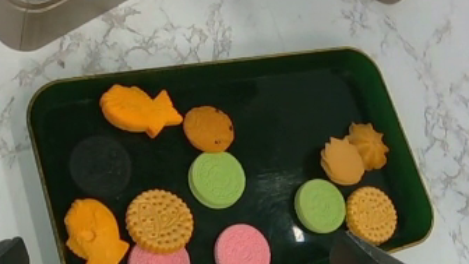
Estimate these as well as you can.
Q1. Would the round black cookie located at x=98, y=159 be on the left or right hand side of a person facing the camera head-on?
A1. right

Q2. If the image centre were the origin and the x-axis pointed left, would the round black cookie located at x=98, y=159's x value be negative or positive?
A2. positive

